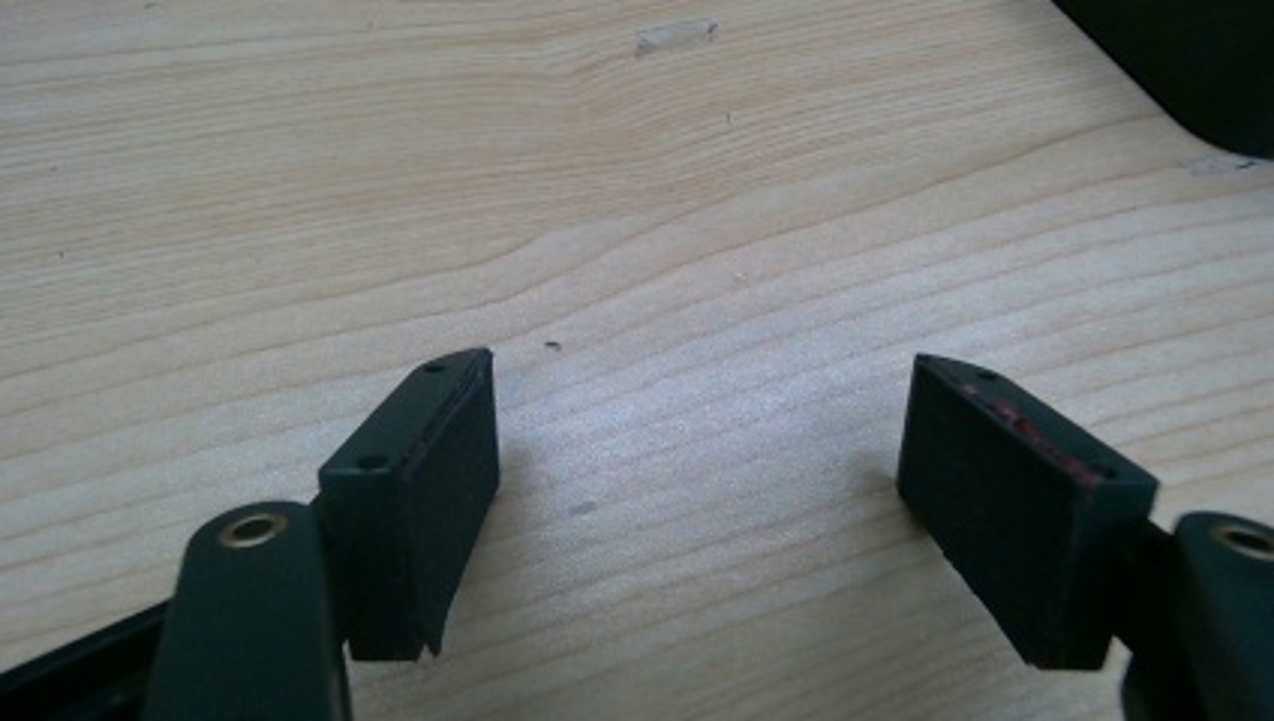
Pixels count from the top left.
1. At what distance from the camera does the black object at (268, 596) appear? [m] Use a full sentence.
The black object at (268, 596) lies at roughly 0.061 metres from the camera.
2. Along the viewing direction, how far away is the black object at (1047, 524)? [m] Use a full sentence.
From the look of it, the black object at (1047, 524) is 0.071 metres from the camera.
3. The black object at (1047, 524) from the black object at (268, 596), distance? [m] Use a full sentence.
A string stretched from the black object at (1047, 524) to the black object at (268, 596) would measure 0.080 metres.
